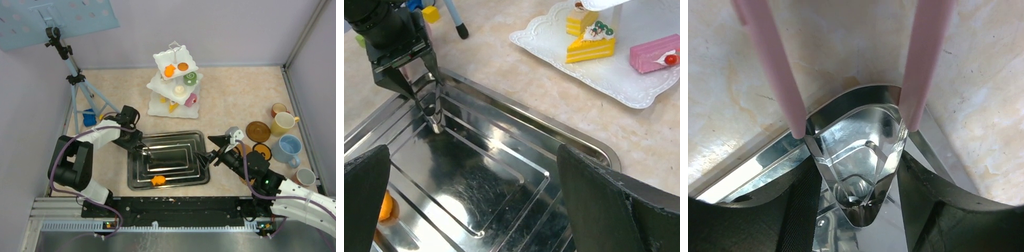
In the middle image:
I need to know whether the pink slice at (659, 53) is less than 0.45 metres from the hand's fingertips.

yes

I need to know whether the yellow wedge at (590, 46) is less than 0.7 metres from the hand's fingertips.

yes

